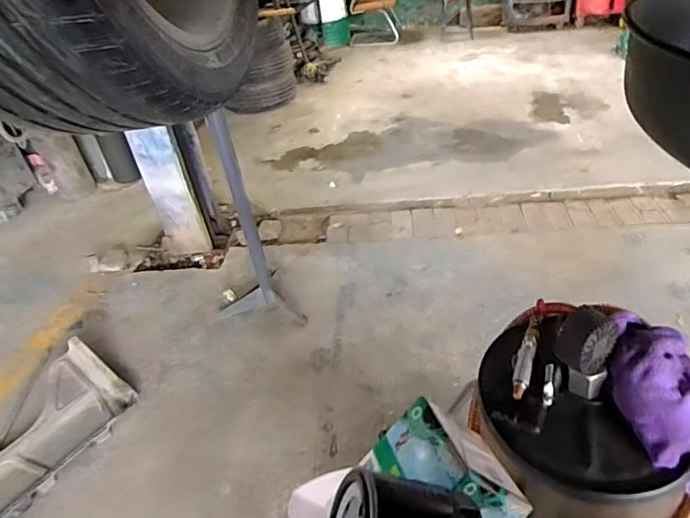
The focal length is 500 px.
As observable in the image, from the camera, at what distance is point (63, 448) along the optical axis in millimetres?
2097

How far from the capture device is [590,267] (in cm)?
235.4

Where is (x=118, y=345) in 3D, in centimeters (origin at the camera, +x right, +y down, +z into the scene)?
(-108.8, 40.5, 252.9)

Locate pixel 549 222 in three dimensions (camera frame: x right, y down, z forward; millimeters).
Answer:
(1114, -203, 2653)

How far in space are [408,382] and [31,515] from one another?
1.377 metres

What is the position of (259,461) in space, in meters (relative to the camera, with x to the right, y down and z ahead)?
(-0.312, 0.737, 1.972)

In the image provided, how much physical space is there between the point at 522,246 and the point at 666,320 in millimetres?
703

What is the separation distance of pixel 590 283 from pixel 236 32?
78.46 inches

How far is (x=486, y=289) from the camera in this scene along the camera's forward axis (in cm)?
230.5

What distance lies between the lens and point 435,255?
253.0 cm

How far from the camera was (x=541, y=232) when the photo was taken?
8.507 ft

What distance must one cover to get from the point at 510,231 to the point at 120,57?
2.448 meters

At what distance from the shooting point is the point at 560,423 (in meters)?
0.584

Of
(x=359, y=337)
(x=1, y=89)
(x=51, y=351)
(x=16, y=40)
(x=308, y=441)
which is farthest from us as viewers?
(x=51, y=351)

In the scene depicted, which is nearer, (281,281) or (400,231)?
(281,281)

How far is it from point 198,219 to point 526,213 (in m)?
1.804

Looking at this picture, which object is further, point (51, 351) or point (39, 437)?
point (51, 351)

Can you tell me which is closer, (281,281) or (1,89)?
(1,89)

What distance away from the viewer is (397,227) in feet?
9.354

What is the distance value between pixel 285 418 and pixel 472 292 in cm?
97.5

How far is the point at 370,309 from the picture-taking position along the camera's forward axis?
2.242 metres

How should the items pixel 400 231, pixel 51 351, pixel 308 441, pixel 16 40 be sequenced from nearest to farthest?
pixel 16 40 < pixel 308 441 < pixel 51 351 < pixel 400 231

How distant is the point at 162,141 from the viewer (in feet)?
7.848
